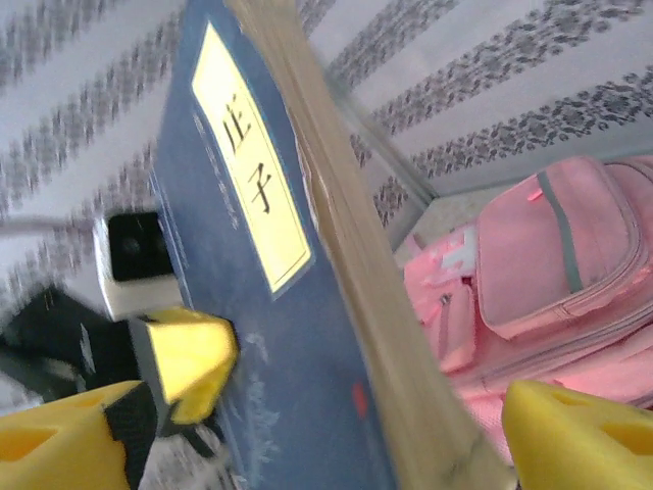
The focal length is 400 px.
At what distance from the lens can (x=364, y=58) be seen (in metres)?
0.771

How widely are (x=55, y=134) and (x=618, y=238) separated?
0.798 m

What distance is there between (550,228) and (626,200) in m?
0.072

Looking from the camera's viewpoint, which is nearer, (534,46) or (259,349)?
(259,349)

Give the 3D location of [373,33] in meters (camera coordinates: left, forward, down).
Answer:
(-0.082, 0.710, -0.380)

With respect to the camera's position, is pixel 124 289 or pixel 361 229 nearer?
pixel 361 229

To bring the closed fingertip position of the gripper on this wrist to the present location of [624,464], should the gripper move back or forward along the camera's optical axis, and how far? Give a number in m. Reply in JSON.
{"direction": "back", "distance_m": 0.035}

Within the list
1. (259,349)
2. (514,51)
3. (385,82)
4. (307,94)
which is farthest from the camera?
(385,82)

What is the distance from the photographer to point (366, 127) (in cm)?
90.1

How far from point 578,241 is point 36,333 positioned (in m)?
0.436

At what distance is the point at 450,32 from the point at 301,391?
0.654 m

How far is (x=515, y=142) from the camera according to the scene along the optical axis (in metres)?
0.703

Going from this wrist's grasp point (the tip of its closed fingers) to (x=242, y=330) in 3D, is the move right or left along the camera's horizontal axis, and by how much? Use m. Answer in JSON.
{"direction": "left", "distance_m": 0.035}

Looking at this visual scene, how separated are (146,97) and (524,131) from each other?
0.673 metres

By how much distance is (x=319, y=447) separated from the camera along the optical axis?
0.120 m

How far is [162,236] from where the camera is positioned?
23.6cm

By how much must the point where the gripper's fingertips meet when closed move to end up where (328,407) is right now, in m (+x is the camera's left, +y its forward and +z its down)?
(0.001, 0.020, 0.011)

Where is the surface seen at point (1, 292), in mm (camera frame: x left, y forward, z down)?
(523, 630, 76)

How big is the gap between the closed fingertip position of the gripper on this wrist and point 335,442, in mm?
29

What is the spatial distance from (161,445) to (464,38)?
872 millimetres

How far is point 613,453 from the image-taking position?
0.200ft

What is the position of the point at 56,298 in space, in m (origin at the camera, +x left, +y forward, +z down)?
(0.185, 0.268, 0.036)

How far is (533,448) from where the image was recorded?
0.082 m

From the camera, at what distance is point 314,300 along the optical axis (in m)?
0.112

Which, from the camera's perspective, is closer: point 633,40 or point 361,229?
point 361,229

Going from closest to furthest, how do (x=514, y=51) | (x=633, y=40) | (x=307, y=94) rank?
(x=307, y=94)
(x=633, y=40)
(x=514, y=51)

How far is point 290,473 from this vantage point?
0.140 meters
